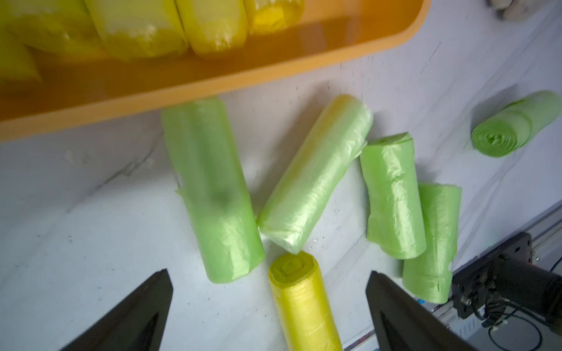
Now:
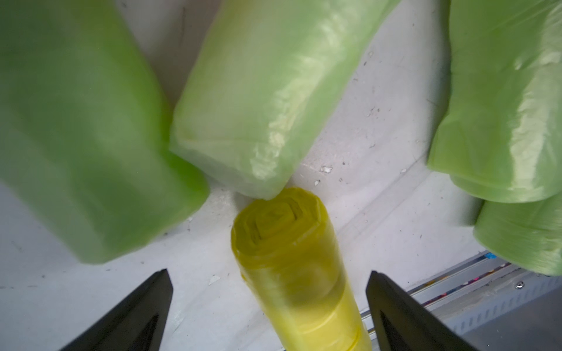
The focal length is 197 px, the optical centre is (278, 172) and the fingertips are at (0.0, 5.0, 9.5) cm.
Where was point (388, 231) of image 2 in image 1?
[351, 280]
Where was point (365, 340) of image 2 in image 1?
[340, 349]
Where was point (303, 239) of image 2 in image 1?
[309, 275]
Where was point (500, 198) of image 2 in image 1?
[400, 257]
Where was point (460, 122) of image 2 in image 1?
[376, 218]
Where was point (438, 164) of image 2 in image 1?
[371, 239]
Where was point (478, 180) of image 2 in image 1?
[389, 247]
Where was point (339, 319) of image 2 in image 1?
[326, 328]
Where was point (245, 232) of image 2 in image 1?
[277, 273]
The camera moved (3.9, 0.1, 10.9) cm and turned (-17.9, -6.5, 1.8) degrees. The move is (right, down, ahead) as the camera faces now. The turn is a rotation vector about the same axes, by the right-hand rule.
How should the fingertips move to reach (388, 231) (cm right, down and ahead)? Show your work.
Same point in image 1: (351, 280)
Lens distortion: small, but non-square pixels can throw off triangulation
Depth by eye ≈ 14.8 cm
Right of the camera ≈ 8.3 cm
Down from the camera ≈ 4.1 cm
From the fingertips = (right, down, depth) − fingertips = (8.3, 4.1, 14.8) − (0.0, 5.0, 9.5) = (8.3, -0.9, 5.3) cm
Between the fingers? no
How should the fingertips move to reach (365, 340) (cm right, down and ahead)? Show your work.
Same point in image 1: (340, 349)
Lens distortion: small
Without the rotation = (340, 349) rotated by (17.9, 6.5, -1.8) degrees = (355, 262)
Parallax in y = 262 − 340 = -78 px
Pixels from centre = 262 − 172 = 90 px
Depth = (focal length × move down − pixels from centre × move ahead) ÷ parallax = (197 × 0.1 − 90 × 10.9) ÷ (-78) = (19.7 − 981) ÷ (-78) = -961.3 ÷ (-78) = 12.3 cm
Right of the camera ≈ 5.5 cm
Down from the camera ≈ 9.9 cm
From the fingertips = (right, down, depth) − fingertips = (5.5, 9.9, 12.3) − (0.0, 5.0, 9.5) = (5.5, 4.9, 2.8) cm
Between the fingers? no
